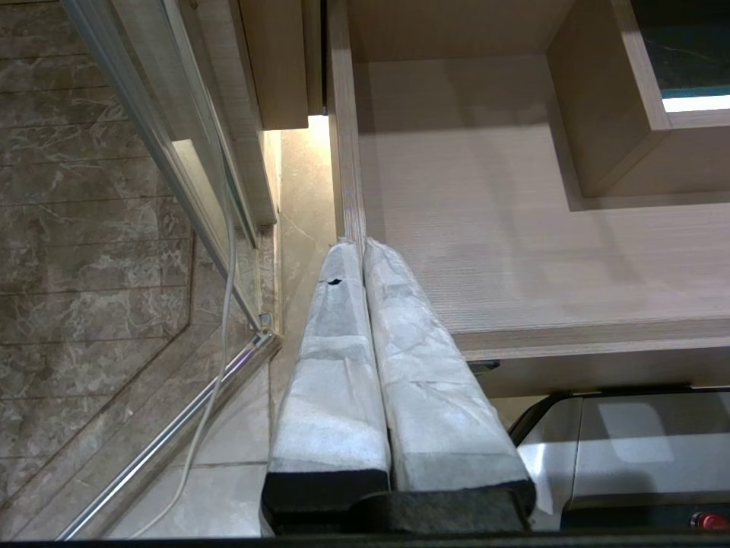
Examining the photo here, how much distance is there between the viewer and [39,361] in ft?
2.102

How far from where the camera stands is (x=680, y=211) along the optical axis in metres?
0.558

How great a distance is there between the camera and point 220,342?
67.4cm

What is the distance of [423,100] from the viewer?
0.580m

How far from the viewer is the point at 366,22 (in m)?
0.538

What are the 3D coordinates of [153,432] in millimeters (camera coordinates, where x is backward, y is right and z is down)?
(-618, -279, 209)

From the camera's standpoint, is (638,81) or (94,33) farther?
(638,81)

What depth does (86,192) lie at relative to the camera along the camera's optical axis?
0.751 metres

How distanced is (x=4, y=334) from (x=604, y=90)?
31.43 inches

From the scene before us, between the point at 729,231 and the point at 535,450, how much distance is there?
312mm

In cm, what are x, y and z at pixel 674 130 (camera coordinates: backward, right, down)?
(-45.0, 25.8, -12.1)

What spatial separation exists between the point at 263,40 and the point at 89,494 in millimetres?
577

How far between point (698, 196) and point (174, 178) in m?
0.539

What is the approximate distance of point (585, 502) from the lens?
1.502 feet

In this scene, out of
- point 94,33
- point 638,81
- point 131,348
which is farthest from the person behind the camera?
point 131,348

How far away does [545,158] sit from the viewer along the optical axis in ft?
1.854

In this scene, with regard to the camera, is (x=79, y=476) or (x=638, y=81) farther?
(x=79, y=476)

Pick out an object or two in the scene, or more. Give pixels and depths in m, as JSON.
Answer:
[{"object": "drawer", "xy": [552, 250], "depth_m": 0.528}]
